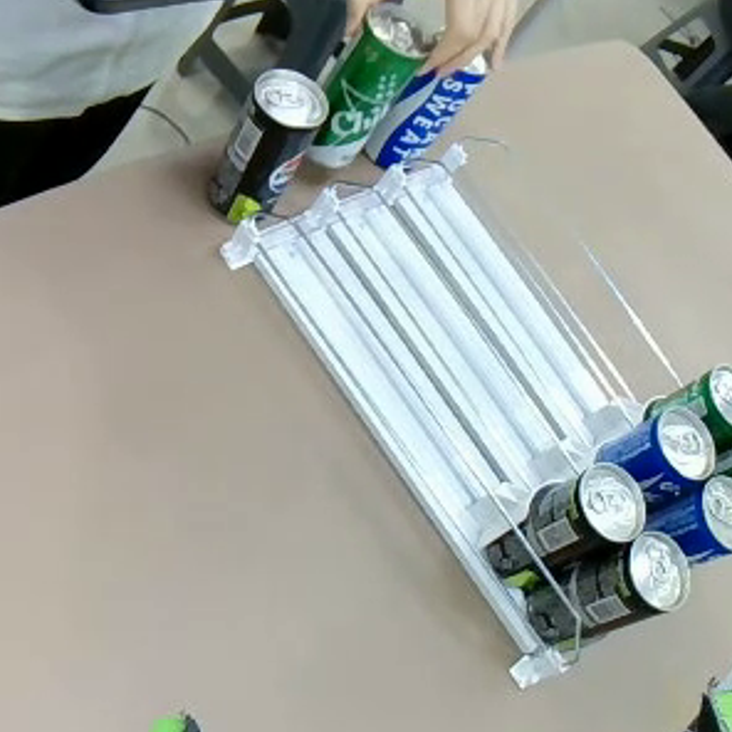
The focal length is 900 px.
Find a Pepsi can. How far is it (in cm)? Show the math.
Position in the image: (668, 451)
Edges: (640, 425), (685, 496)
Apparent span = √((685 - 640)² + (496 - 425)²) = 84 px
Physical span ≈ 5.6 cm
Distance from the camera = focal length × physical span / apparent span = 900 × 5.6 / 84 = 60.0 cm
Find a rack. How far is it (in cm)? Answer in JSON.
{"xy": [453, 344], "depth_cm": 68.4}
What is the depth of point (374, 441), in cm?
62.8
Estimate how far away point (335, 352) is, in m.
0.629
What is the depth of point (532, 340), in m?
0.726
